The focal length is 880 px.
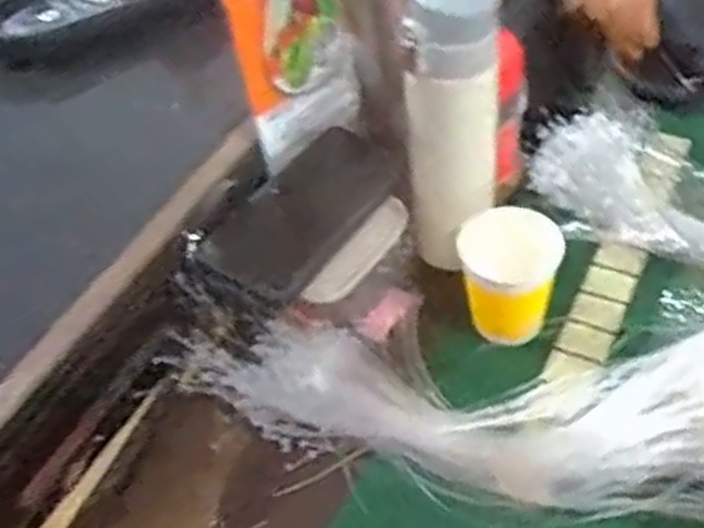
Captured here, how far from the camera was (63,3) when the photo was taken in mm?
776

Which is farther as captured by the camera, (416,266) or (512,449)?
(416,266)

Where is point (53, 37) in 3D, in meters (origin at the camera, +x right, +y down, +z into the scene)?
(-0.232, -0.182, 0.768)

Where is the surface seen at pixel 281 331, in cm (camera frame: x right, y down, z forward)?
(-4.6, 4.8, 64.1)

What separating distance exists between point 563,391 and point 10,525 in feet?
1.142

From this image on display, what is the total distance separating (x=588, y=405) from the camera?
0.583 m

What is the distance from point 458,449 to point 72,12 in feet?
1.574

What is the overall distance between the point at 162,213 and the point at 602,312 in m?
0.324

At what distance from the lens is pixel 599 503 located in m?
0.544

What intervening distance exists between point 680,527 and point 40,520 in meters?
0.391

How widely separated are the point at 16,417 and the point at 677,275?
0.459 metres

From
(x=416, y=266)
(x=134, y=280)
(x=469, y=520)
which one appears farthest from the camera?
(x=416, y=266)

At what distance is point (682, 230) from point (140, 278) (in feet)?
1.302

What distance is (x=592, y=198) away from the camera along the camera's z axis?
2.429 feet

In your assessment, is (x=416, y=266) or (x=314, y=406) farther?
(x=416, y=266)

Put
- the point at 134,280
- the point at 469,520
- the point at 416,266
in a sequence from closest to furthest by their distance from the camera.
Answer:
the point at 469,520, the point at 134,280, the point at 416,266

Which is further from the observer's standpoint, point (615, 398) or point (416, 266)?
point (416, 266)

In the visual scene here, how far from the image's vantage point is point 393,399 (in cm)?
60.9

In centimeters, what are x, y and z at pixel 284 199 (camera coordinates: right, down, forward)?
(-4.5, -4.7, 66.0)

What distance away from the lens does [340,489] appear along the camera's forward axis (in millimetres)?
583

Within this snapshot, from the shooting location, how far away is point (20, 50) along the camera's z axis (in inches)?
29.74

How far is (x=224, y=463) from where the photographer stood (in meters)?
0.612

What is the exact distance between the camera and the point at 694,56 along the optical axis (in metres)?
0.801
